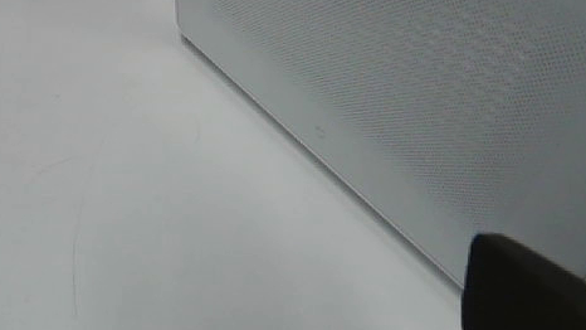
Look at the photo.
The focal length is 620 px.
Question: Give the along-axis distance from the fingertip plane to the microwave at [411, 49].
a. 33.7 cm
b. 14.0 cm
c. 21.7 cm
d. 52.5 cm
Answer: c. 21.7 cm

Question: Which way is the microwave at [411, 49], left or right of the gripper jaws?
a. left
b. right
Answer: b. right

